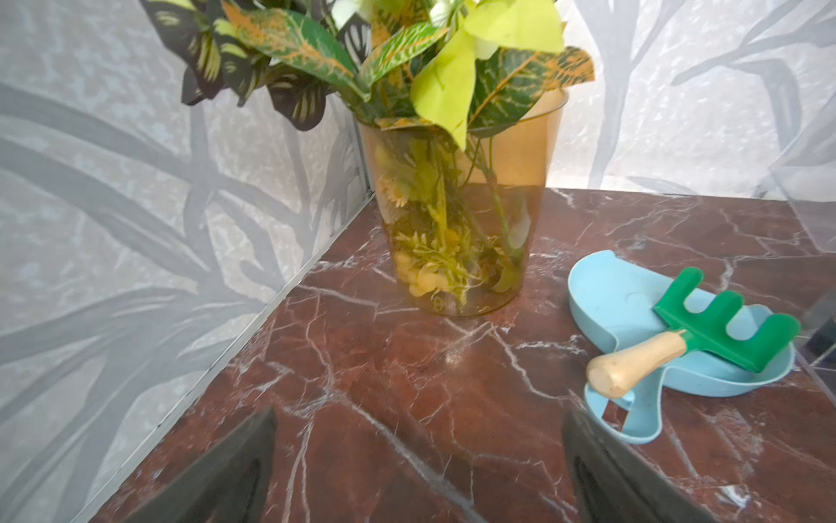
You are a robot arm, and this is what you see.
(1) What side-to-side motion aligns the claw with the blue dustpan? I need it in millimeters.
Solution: right 194
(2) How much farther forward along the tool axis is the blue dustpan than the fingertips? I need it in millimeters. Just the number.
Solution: 177
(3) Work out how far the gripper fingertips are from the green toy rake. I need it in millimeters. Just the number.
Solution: 132
